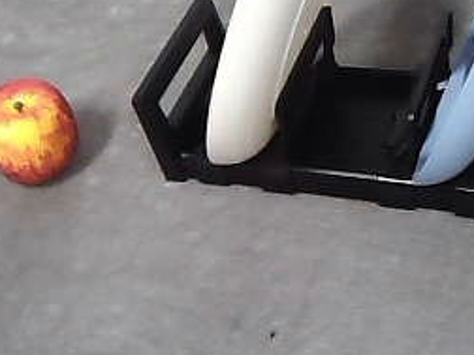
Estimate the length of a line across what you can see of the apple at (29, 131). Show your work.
Real size ≈ 7.4 cm
Edge pixels: (0, 87), (57, 173)
Apparent size = √((57 - 0)² + (173 - 87)²) = 103 px
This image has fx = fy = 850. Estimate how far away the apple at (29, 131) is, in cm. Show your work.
Depth = focal length × real size / apparent size = 850 × 7.4 / 103 = 61.1 cm
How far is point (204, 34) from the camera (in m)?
0.623
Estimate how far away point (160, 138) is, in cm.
58.3
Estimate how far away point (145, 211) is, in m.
0.594
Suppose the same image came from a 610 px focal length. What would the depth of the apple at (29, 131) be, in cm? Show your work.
Depth = focal length × real size / apparent size = 610 × 7.4 / 103 = 43.8 cm
